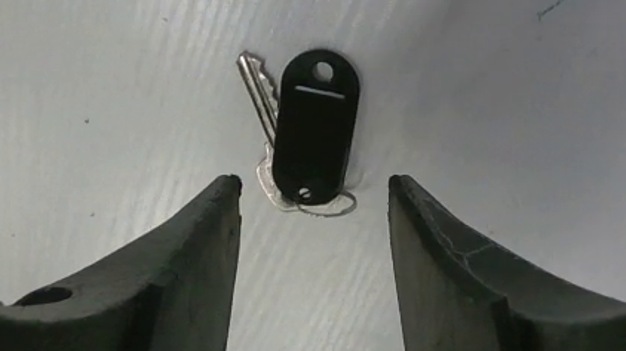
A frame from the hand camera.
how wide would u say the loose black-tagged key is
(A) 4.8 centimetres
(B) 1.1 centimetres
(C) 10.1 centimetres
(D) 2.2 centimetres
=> (D) 2.2 centimetres
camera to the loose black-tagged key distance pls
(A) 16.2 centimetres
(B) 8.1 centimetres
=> (A) 16.2 centimetres
